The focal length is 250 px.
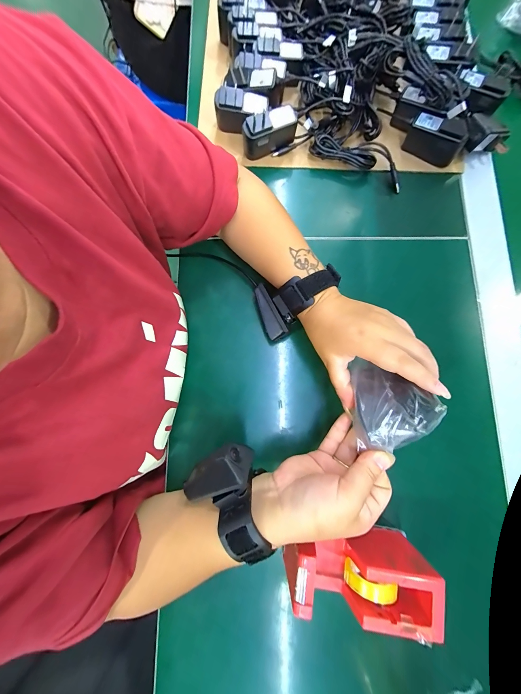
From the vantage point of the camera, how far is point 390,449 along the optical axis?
209 millimetres

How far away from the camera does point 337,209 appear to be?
366mm

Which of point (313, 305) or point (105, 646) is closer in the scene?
point (313, 305)

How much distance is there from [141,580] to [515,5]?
926 millimetres

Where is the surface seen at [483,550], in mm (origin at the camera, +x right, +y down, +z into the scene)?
(248, 226, 283)

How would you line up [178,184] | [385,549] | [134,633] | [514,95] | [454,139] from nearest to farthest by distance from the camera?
[178,184], [385,549], [454,139], [514,95], [134,633]

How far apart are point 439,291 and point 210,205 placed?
0.322 meters

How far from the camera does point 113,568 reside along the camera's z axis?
0.642 ft

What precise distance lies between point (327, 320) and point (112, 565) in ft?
0.880

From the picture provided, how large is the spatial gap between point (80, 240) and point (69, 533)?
7.91 inches

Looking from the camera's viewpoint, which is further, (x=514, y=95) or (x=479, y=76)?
(x=514, y=95)

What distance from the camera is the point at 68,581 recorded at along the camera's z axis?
0.165 meters

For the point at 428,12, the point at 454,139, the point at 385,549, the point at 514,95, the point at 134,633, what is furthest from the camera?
the point at 134,633

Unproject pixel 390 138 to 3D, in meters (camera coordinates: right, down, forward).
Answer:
(0.193, -0.311, 0.380)

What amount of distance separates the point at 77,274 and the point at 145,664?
0.660 metres

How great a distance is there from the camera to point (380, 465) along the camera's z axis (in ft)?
0.675

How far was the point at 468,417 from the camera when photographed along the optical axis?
0.331 meters

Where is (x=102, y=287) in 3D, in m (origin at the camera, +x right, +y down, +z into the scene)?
(-0.119, -0.045, 0.192)

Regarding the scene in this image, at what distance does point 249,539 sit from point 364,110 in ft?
1.701

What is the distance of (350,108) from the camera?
32.9 centimetres

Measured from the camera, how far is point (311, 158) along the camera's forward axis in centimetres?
37.0

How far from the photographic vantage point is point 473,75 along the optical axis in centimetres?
34.1

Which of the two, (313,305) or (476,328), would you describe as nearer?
(313,305)
